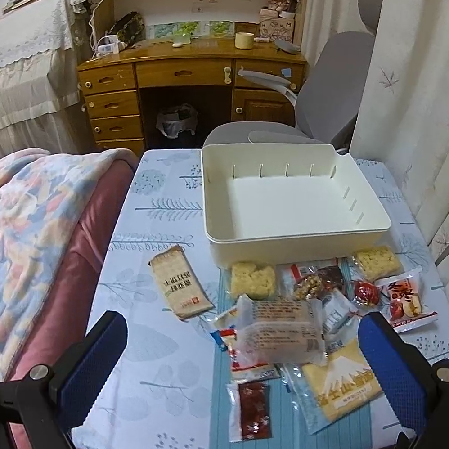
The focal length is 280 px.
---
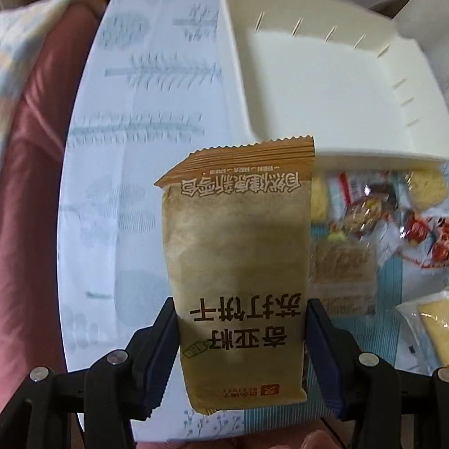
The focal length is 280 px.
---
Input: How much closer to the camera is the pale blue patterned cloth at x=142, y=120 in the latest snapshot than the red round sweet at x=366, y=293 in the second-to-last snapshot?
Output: 11.6 centimeters
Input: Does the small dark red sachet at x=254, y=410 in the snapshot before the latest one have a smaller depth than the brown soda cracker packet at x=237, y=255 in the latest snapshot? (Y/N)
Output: N
